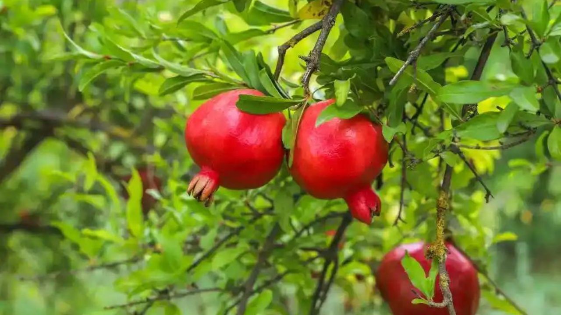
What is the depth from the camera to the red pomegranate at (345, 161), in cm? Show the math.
Edge pixels: (314, 103), (369, 223)
Physical size across the line of sight ≈ 9.5 cm
Size in the image = √((369 − 314)² + (223 − 103)²) = 132 px
Focal length ≈ 2160 px
Distance from the camera = focal length × physical size / size in the image = 2160 × 9.5 / 132 = 155.5 cm
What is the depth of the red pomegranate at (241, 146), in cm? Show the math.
Edge pixels: (236, 89), (236, 190)
Physical size across the line of sight ≈ 7.3 cm
Size in the image = 190 − 89 = 101 px
Distance from the camera = focal length × physical size / size in the image = 2160 × 7.3 / 101 = 156.1 cm
